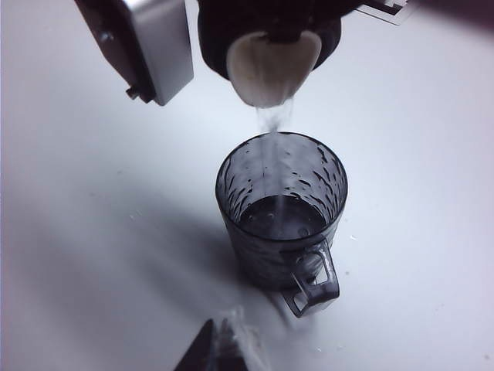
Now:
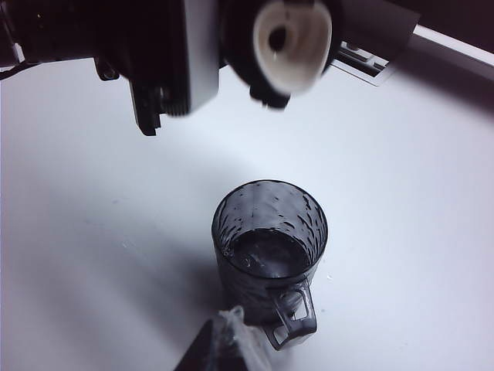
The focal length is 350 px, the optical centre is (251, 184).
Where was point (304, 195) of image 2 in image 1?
[319, 147]
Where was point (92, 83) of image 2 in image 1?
[87, 50]
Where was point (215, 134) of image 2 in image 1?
[220, 93]
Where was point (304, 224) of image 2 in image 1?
[321, 180]
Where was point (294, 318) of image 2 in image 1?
[315, 282]
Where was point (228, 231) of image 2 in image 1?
[237, 194]
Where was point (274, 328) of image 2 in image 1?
[294, 293]
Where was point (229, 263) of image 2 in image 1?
[238, 228]
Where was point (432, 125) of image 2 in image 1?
[462, 63]
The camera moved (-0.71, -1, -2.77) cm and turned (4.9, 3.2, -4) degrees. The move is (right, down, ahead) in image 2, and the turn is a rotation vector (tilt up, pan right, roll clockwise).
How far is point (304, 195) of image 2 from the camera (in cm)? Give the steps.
In image 1: (319, 147)
Lens distortion: small
Without the rotation = (319, 147) rotated by (-4.9, -3.2, 4) degrees = (300, 181)
Disparity in y = 181 - 195 = -14 px
Pixels from centre = 181 - 184 = -3 px
Depth = (focal length * move down - pixels from centre * move ahead) / disparity = (350 * (-1) - (-3) * (-2.77)) / (-14) = (-350 - 8.31) / (-14) = -358.31 / (-14) = 25.6 cm
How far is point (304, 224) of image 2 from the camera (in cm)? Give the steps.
In image 1: (321, 180)
Lens distortion: small
Without the rotation = (321, 180) rotated by (-4.9, -3.2, 4) degrees = (300, 214)
Disparity in y = 214 - 224 = -10 px
Pixels from centre = 214 - 184 = 30 px
Depth = (focal length * move down - pixels from centre * move ahead) / disparity = (350 * (-1) - 30 * (-2.77)) / (-10) = (-350 - (-83.1)) / (-10) = -266.9 / (-10) = 26.7 cm
